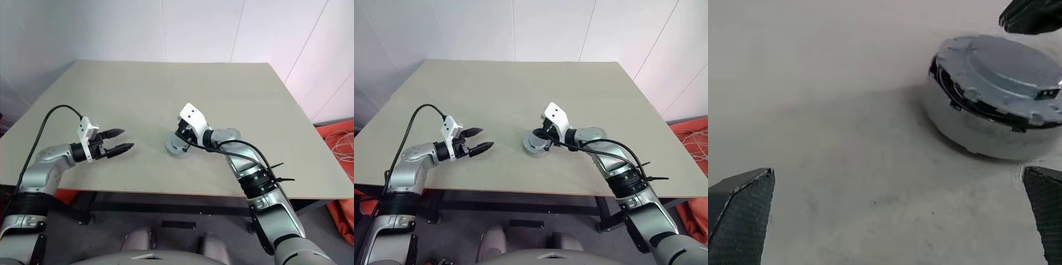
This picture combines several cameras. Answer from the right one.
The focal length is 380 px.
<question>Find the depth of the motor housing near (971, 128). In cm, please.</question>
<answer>Estimated at 21.9 cm.</answer>
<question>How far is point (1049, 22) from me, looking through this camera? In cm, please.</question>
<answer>It's about 22.4 cm away.</answer>
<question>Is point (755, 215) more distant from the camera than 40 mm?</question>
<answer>Yes</answer>
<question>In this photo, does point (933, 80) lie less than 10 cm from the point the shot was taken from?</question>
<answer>No</answer>
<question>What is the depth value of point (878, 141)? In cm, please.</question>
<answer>The camera is 23.2 cm from point (878, 141).</answer>
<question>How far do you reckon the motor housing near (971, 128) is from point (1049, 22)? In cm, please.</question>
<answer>It's about 7.7 cm.</answer>
